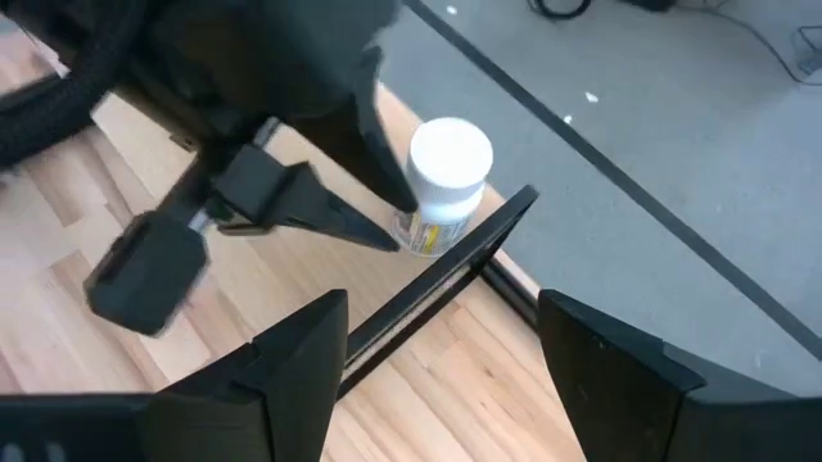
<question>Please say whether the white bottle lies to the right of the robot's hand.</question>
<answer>yes</answer>
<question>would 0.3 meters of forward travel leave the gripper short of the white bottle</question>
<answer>no</answer>
